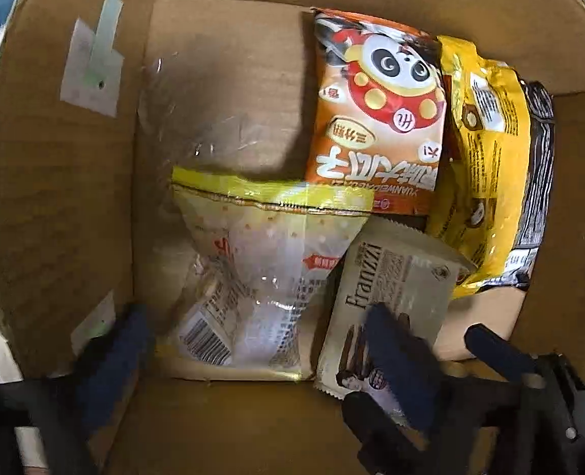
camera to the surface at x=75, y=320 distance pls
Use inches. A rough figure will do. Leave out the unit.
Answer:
4
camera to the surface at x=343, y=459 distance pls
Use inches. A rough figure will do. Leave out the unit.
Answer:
5
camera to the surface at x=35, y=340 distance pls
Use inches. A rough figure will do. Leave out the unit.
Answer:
3
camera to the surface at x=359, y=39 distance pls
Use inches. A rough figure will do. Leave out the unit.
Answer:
5
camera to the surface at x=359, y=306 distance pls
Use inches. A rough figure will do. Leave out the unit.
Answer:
7
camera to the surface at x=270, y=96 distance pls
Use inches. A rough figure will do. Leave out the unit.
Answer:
6
